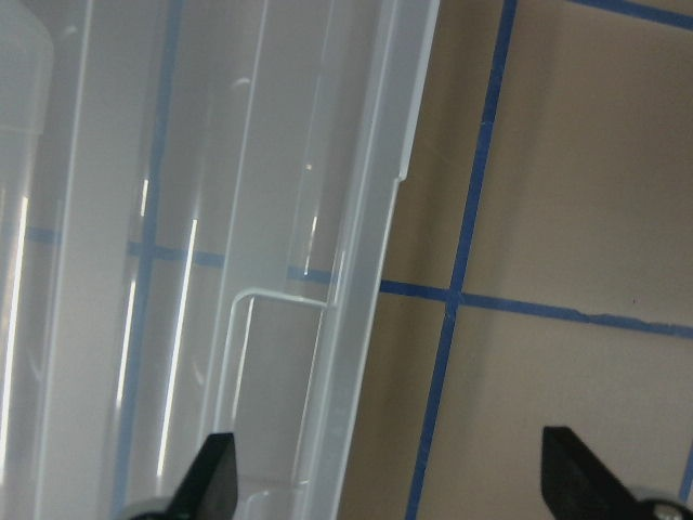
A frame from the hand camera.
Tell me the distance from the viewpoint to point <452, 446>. Around 42 cm.
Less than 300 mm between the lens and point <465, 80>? no
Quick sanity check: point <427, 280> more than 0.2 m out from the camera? yes
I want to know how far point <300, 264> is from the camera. I'd estimate 39 cm.
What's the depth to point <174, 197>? Close to 37 cm.
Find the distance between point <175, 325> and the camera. Point <175, 325> sits about 39 cm away.
